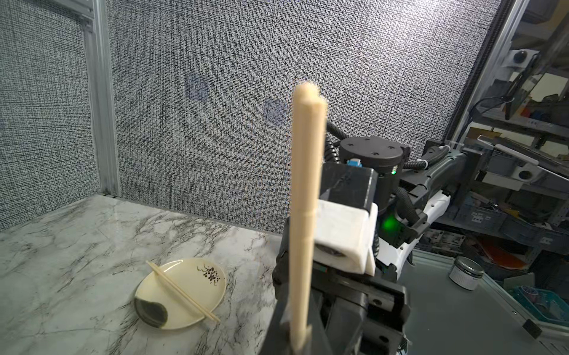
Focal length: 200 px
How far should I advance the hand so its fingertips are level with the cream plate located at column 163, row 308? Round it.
0.14 metres

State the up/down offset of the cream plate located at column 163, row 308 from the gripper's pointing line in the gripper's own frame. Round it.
down 0.24 metres

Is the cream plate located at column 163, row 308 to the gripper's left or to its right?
left

